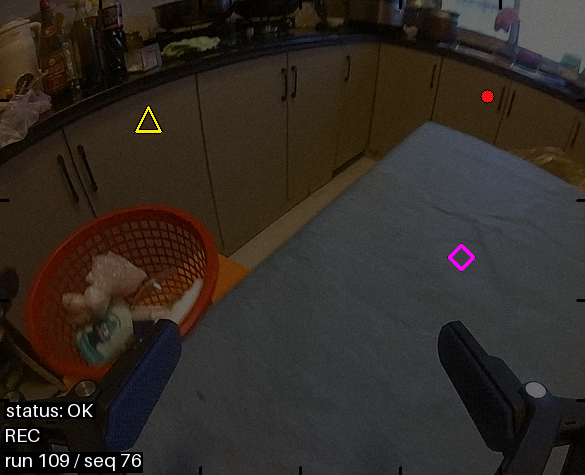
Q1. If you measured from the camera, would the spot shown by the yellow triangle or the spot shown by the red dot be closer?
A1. The spot shown by the yellow triangle.

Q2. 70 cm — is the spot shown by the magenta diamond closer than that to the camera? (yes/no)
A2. Yes.

